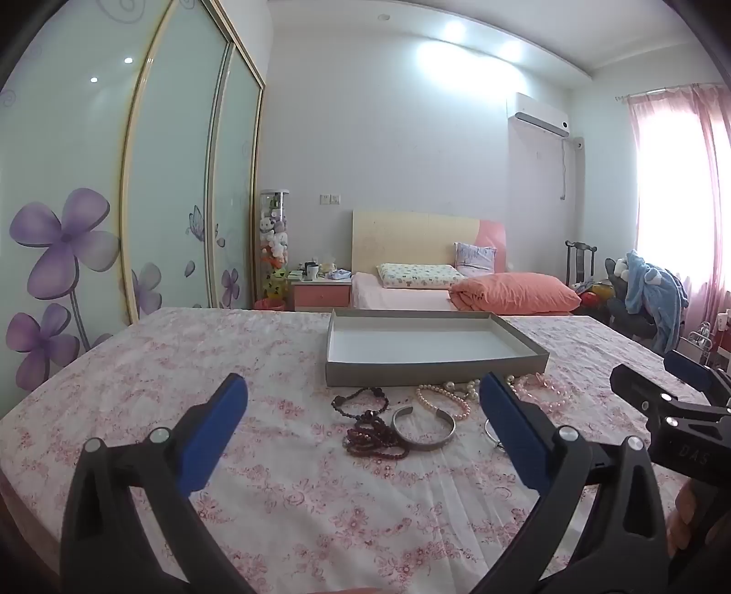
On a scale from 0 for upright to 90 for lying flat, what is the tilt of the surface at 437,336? 87°
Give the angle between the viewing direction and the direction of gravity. 75°
